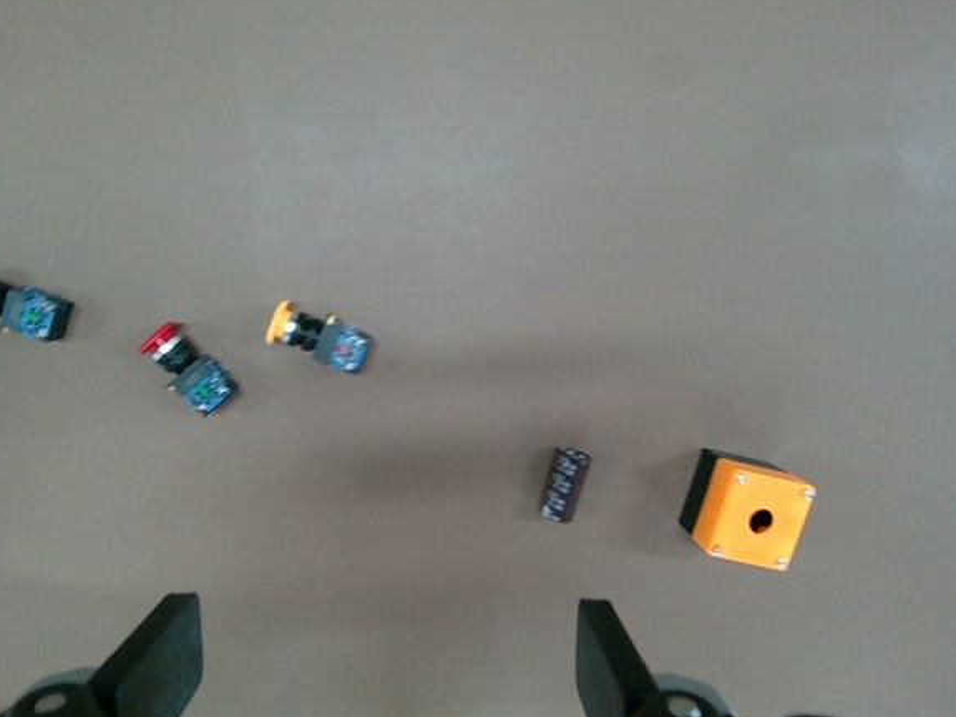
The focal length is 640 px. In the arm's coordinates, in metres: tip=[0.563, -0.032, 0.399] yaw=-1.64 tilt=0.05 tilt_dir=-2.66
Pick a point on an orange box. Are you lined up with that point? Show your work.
Orange box: pixel (744, 512)
Where the gripper would land: (407, 377)
Gap right in the image ~ 0.273 m
Gap up in the image ~ -0.107 m
Image right, in the arm's axes = (cos(yaw), sin(yaw)) = (cos(-1.64), sin(-1.64)) = (-0.069, -0.998)
Image up, in the arm's axes = (-sin(yaw), cos(yaw)) = (0.998, -0.069)
Move = gap right * image right + gap up * image up = 0.273 * (-0.069, -0.998) + (-0.107) * (0.998, -0.069) = (-0.126, -0.265) m
New position = tip + move = (0.563, -0.032) + (-0.126, -0.265) = (0.437, -0.297) m
Distance to move = sqrt((-0.126)**2 + (-0.265)**2) = 0.293 m
Lined up (within 0.02 m)? 0.293 >= 0.02, so no
